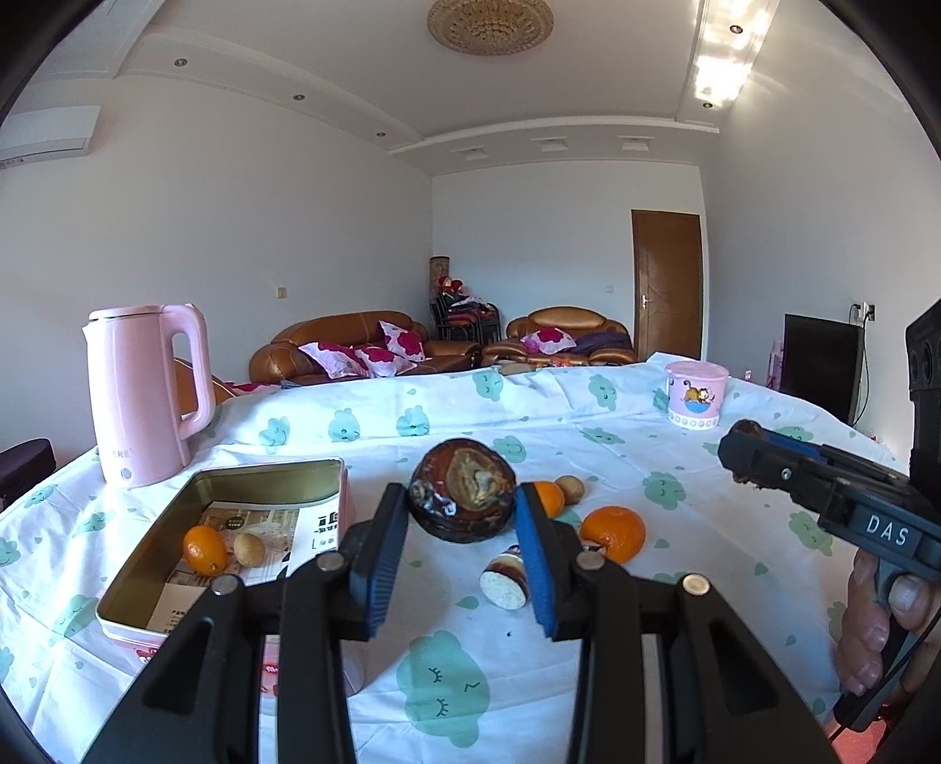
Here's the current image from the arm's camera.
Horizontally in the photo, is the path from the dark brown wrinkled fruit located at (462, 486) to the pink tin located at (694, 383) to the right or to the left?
right
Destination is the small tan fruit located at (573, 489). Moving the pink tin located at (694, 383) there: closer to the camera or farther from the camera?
closer
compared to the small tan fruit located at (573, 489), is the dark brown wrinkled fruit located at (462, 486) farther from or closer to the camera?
closer
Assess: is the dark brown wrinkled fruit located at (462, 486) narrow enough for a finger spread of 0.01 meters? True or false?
false
